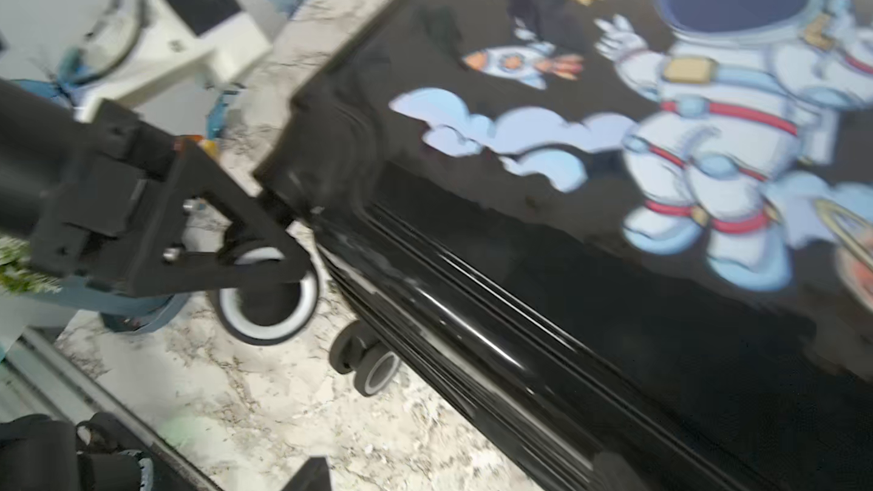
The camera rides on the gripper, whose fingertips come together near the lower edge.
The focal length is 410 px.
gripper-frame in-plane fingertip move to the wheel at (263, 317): 9.7 centimetres to the left, 3.4 centimetres down
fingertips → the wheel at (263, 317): 15.1 centimetres
